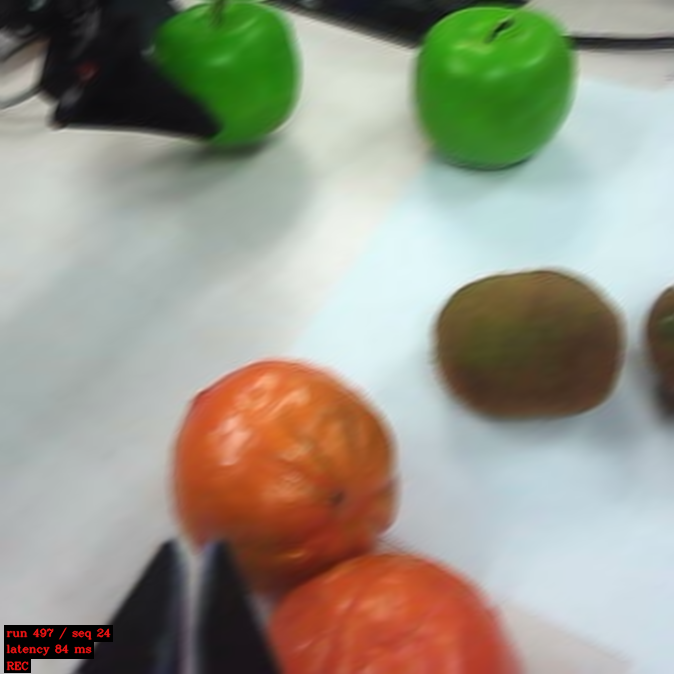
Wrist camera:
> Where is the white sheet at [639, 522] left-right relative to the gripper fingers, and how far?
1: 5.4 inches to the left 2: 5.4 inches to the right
2: 5.4 inches to the right
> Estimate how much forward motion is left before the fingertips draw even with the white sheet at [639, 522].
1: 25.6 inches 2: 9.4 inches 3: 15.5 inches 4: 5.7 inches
4: 5.7 inches
